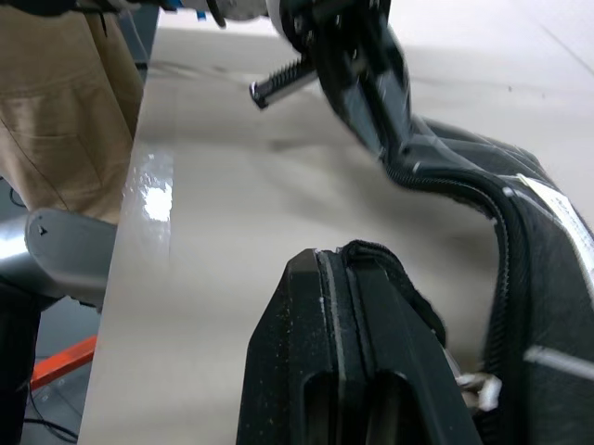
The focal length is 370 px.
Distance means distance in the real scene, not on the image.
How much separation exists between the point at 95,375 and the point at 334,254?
140 mm

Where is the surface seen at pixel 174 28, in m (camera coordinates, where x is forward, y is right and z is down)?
(0.341, -0.110, -0.181)

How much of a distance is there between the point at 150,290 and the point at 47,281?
21.5cm

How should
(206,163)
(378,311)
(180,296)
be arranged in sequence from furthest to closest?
(206,163)
(180,296)
(378,311)

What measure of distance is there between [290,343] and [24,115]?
0.62 metres

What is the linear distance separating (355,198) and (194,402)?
0.14m

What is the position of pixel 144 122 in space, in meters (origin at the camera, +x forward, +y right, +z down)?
(0.262, -0.106, -0.071)

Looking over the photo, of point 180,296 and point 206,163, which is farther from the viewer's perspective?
point 206,163

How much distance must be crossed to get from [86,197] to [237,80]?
1.658 feet

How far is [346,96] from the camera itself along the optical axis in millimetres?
169

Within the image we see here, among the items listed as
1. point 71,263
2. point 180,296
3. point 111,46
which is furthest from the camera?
point 111,46

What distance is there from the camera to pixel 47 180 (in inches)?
24.38

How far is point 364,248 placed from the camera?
0.267 ft

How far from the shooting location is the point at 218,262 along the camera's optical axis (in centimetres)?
19.8

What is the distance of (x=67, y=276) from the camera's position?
0.34m

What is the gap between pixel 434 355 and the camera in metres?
0.06

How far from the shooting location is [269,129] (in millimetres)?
262

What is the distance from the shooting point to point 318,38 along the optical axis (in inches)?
6.89

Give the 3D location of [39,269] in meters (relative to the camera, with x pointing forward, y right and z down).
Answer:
(0.330, -0.230, 0.043)

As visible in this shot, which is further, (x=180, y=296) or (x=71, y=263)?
(x=71, y=263)

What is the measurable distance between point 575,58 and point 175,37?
0.38 m

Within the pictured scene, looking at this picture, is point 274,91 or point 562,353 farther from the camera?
point 274,91

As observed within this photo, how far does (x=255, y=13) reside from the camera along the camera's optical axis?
9.86 inches
